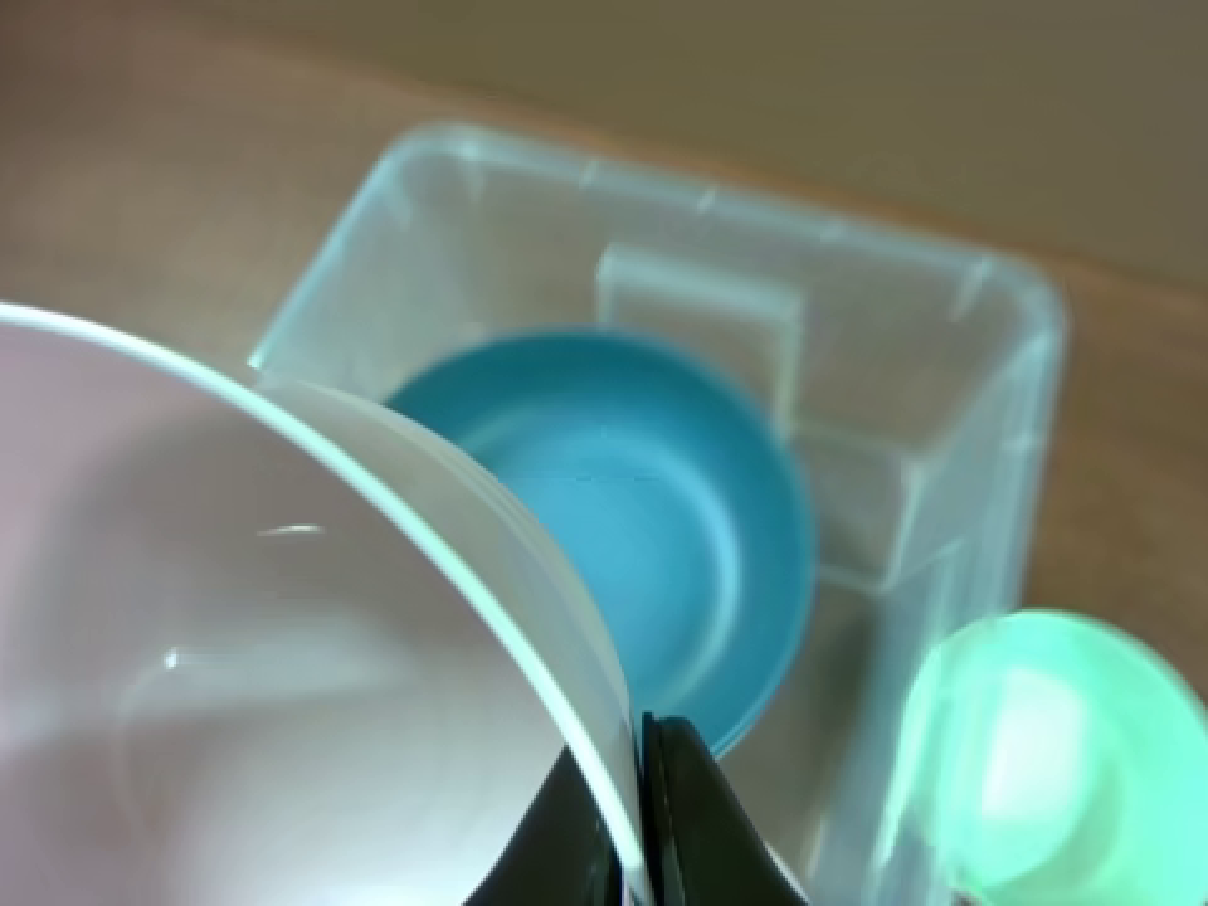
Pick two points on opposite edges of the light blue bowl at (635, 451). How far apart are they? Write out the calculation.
Physical size ≈ 18.4 cm
Edges: (516, 337), (785, 670)
Size in the image = sqrt((785 - 516)^2 + (670 - 337)^2) = 428 px
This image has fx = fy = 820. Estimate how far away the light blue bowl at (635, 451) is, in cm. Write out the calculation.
Distance from the camera = focal length * physical size / size in the image = 820 * 18.4 / 428 = 35.3 cm
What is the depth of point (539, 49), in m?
0.490
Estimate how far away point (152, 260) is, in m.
0.498
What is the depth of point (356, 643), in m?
0.121
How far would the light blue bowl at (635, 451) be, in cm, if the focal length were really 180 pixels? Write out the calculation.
Distance from the camera = focal length * physical size / size in the image = 180 * 18.4 / 428 = 7.7 cm
